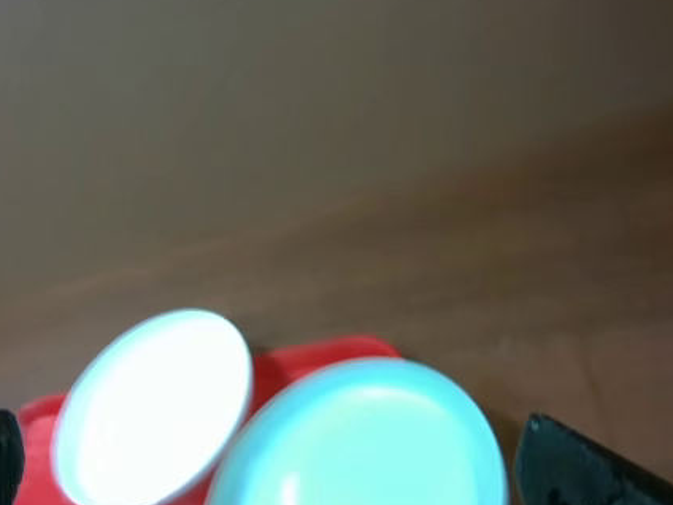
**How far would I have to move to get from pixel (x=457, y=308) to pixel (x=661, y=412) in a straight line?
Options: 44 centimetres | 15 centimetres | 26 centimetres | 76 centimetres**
15 centimetres

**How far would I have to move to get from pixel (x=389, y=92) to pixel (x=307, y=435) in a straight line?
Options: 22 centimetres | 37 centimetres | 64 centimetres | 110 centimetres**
37 centimetres

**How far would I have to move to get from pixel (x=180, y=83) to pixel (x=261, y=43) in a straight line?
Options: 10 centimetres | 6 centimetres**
10 centimetres

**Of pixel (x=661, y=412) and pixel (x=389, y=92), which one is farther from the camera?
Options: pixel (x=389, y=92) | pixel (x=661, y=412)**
pixel (x=389, y=92)

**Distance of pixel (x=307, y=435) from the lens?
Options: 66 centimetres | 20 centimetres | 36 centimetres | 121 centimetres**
36 centimetres

